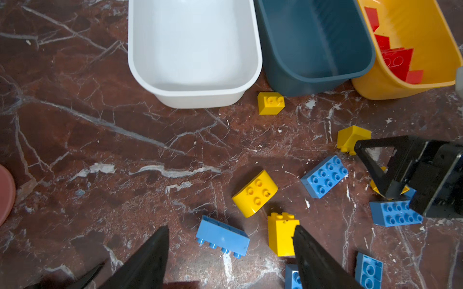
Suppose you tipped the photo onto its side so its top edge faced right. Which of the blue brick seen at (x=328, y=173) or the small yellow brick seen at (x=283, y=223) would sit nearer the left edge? the small yellow brick
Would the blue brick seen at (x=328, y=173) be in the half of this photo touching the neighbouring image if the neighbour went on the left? no
